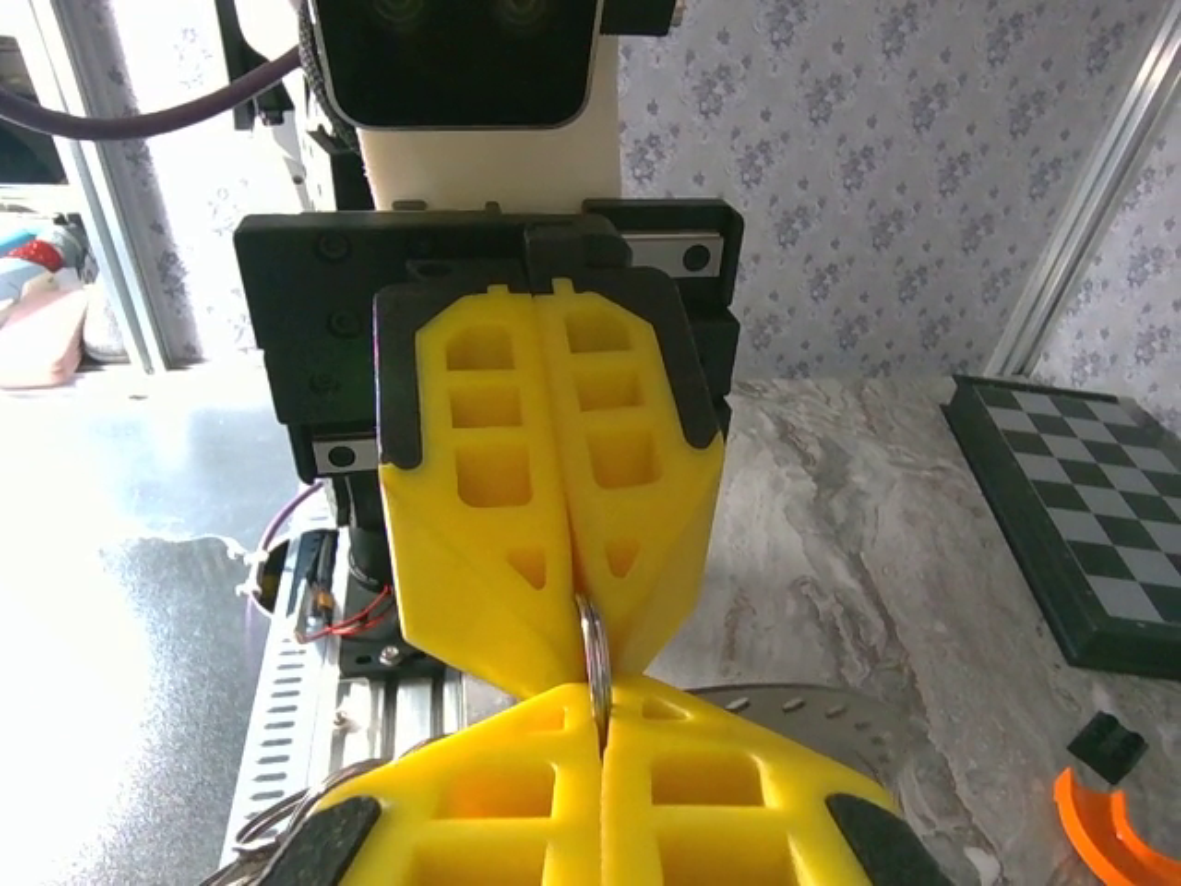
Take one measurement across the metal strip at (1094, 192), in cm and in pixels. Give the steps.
True size ≈ 4.7 cm
Opposite edges: (1077, 184), (1117, 204)
Apparent size = √((1117 − 1077)² + (204 − 184)²) = 45 px
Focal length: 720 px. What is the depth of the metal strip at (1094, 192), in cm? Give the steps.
Distance = focal length × true size / apparent size = 720 × 4.7 / 45 = 75.2 cm
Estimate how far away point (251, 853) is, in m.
0.363
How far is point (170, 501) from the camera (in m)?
0.587
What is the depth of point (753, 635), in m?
0.532
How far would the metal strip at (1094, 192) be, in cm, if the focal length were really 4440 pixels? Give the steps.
Distance = focal length × true size / apparent size = 4440 × 4.7 / 45 = 463.7 cm
